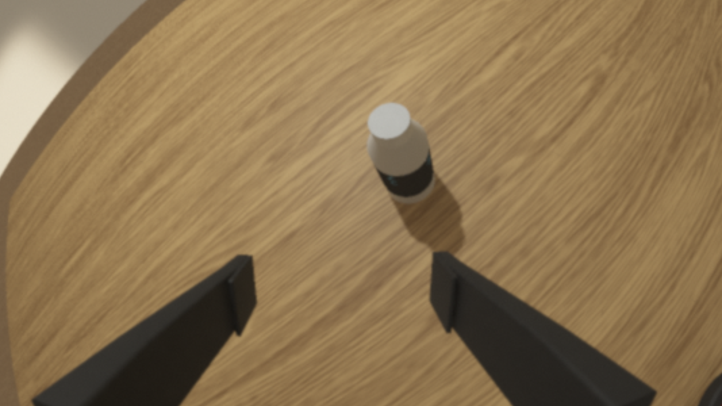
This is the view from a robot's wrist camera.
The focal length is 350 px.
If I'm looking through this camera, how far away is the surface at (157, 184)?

16.6 inches

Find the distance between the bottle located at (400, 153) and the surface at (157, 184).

14.0 inches

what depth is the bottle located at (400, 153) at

9.7 inches

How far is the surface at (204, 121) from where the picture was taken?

17.3 inches

